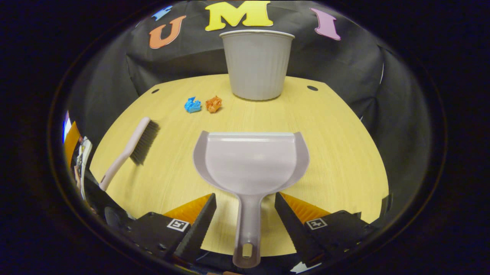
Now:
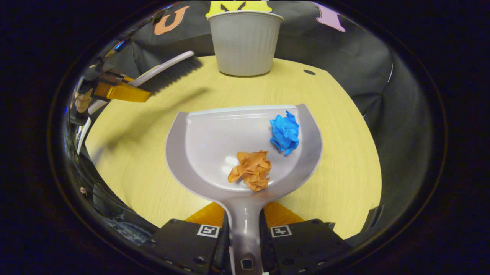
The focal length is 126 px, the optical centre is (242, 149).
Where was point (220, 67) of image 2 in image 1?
[234, 90]
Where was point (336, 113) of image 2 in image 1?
[340, 126]
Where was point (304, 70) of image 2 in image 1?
[307, 86]
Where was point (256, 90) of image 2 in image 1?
[274, 113]
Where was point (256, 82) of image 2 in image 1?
[271, 105]
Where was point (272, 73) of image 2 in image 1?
[282, 95]
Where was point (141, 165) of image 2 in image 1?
[178, 194]
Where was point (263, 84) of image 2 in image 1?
[277, 107]
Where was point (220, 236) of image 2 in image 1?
on the gripper
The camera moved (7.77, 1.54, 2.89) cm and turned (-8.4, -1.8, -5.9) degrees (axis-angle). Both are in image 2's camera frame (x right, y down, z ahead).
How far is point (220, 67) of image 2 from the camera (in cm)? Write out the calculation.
Match in image 1: (234, 90)
Lens distortion: too large to triangulate
Depth by eye ≈ 29.8 cm
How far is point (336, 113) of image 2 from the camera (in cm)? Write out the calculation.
Match in image 1: (340, 126)
Lens distortion: too large to triangulate
Depth by eye ≈ 24.7 cm
